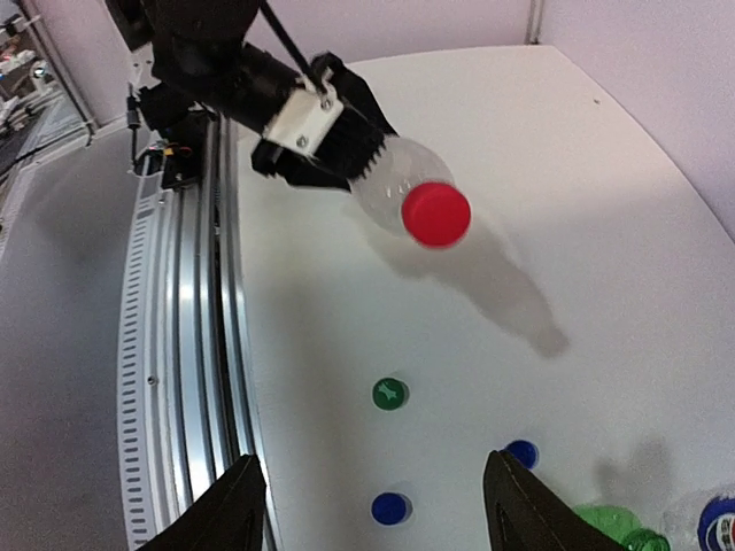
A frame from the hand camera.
1. left shift needed to align gripper with the round red plastic cap @ x=434, y=211? Return a boolean.
false
2. Please report the left/right offset of the green bottle @ x=616, y=522 from the gripper. Report lengths in mm. A rough figure will do.
158 to the right
3. What lateral offset do the fingertips have to make up to be aligned with the green cap @ x=388, y=390 in mm? A rough figure will do.
18 to the right
4. Wrist camera view: which way, up or down, to aim the gripper at the green bottle @ x=616, y=522?
down
5. Give me the depth of the green bottle @ x=616, y=522. Report lengths in mm. A rough figure will do.
183
